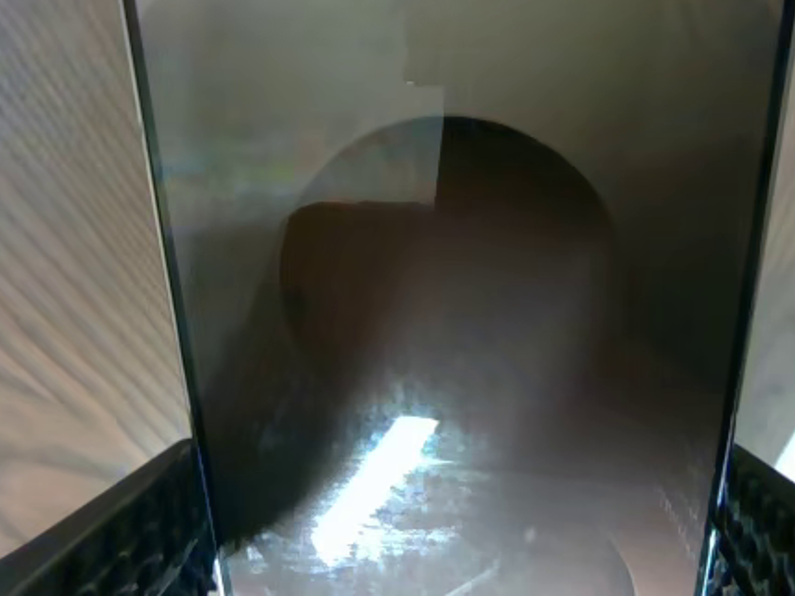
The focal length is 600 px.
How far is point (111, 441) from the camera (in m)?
0.273
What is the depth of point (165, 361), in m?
0.252
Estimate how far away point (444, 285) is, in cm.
8.3
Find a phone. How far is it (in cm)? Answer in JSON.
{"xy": [464, 111], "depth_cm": 7.6}
